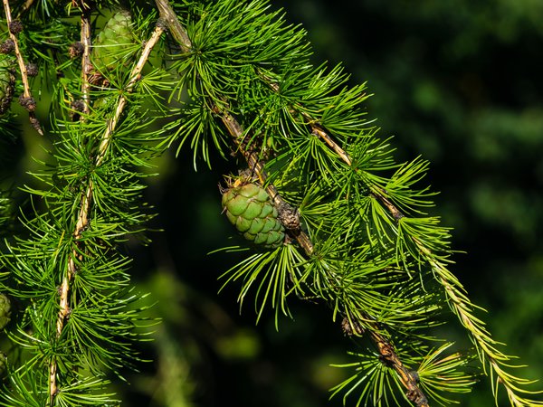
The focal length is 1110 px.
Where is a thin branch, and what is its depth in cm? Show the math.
Location: (305, 239)
Edge pixels: (157, 0), (424, 405)
Size in pixels = √((424 − 157)² + (405 − 0)²) = 485 px
Actual size ≈ 17.8 cm
Distance = focal length × actual size / size in pixels = 1110 × 17.8 / 485 = 40.7 cm
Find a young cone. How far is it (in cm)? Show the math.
Location: (253, 213)
Edge pixels: (230, 185), (279, 245)
Size in pixels = √((279 − 230)² + (245 − 185)²) = 77 px
Actual size ≈ 2.8 cm
Distance = focal length × actual size / size in pixels = 1110 × 2.8 / 77 = 40.4 cm
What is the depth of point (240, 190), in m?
0.403
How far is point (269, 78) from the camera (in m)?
0.414
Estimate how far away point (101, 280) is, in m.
0.401
